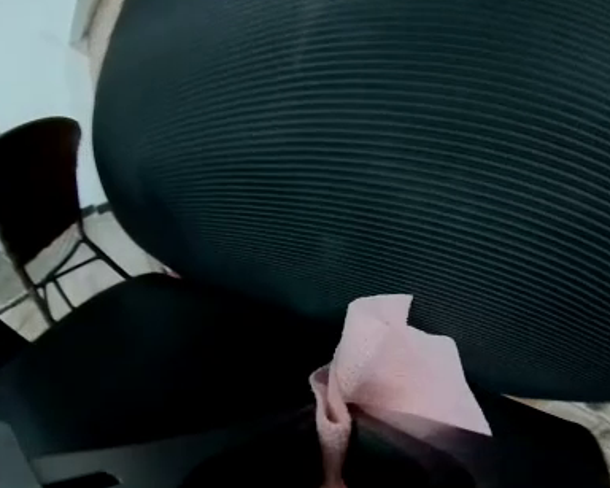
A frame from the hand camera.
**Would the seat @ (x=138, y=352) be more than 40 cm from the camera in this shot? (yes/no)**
no

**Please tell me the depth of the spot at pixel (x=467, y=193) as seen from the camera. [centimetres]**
7.6 cm

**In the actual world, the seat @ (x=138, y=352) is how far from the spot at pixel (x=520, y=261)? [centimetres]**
25.2 cm

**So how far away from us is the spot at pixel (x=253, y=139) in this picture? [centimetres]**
11.2 cm

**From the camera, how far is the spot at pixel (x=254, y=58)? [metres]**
0.092 m

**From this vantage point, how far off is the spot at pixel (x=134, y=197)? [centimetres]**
19.8 cm

